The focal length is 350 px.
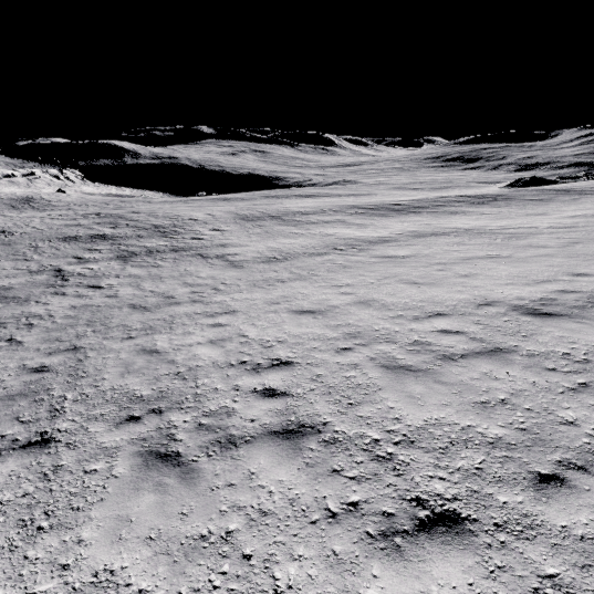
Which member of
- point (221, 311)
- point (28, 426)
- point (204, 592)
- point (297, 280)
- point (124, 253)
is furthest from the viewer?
point (124, 253)

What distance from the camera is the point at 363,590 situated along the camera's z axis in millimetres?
2900

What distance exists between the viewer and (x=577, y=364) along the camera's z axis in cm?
572

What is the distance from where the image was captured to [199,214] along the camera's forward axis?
114 ft

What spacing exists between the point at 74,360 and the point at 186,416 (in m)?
4.51

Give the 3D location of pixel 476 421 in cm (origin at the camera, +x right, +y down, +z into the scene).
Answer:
(245, 171, 471)

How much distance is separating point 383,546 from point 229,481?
76.3 inches

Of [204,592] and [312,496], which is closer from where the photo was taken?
[204,592]

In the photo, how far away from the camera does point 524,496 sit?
3.54m

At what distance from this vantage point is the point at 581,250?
1322 cm

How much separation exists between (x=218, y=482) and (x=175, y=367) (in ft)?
12.1

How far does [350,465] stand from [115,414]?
418 centimetres

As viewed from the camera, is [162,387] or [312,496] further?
[162,387]

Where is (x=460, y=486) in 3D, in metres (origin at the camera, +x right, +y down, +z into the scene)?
(1.80, 2.07, 3.76)

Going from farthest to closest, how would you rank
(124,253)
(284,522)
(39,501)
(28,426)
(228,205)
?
(228,205), (124,253), (28,426), (39,501), (284,522)

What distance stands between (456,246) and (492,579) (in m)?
16.4

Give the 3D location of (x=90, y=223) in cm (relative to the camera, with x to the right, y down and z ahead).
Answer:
(-1689, -593, 2974)

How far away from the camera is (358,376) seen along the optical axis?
6.24 meters

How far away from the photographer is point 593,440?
13.5 ft

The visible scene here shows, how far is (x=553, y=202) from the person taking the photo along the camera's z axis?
33.0m

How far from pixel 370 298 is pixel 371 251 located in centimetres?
789

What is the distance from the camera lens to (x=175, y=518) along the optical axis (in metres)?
3.87
